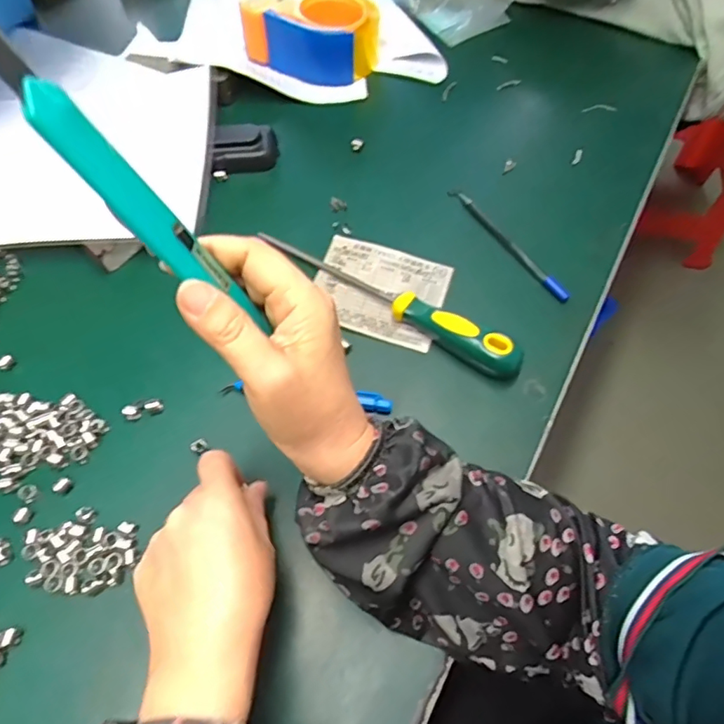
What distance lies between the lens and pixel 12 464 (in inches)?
14.24

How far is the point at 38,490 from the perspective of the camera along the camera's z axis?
0.354 metres

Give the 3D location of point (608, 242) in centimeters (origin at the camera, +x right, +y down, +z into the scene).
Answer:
(23.3, -11.3, 48.7)

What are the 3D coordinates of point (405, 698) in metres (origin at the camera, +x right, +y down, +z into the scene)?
(0.025, 0.192, 0.294)

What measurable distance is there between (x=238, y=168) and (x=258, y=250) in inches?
12.72

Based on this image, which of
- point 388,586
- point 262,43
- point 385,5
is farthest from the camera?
point 385,5

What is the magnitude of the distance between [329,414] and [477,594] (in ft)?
0.415

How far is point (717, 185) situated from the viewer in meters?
1.647

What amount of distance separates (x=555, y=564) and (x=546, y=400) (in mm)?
143

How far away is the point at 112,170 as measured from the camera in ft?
0.602

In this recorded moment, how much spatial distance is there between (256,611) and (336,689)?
0.313ft

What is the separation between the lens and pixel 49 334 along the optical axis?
42.4 cm

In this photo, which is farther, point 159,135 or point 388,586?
point 159,135

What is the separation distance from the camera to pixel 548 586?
0.887 ft

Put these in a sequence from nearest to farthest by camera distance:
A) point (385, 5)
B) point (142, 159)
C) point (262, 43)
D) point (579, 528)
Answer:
point (579, 528)
point (142, 159)
point (262, 43)
point (385, 5)

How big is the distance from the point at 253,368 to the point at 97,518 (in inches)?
8.43

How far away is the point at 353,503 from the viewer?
0.248 metres

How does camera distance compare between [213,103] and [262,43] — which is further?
[262,43]

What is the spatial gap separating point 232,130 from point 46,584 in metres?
0.419

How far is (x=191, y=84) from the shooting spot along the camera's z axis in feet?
1.726

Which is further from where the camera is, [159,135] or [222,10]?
[222,10]

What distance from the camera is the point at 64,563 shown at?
1.073 feet

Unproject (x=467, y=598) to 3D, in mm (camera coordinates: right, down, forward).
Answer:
(57, 127, 277)
